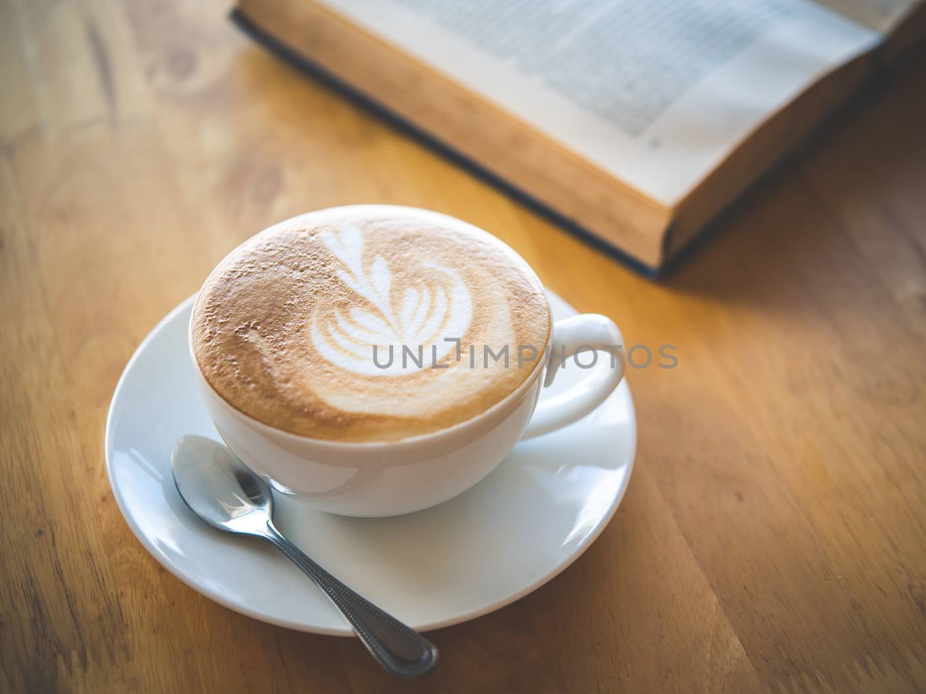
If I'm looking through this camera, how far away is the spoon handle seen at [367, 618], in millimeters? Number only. 313
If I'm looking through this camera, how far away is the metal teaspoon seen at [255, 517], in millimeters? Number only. 341
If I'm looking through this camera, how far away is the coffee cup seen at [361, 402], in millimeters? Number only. 311
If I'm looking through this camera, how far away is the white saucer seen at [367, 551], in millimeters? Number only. 339
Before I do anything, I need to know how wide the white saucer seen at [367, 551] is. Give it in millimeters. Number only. 146
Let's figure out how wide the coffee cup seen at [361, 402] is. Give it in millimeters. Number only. 88
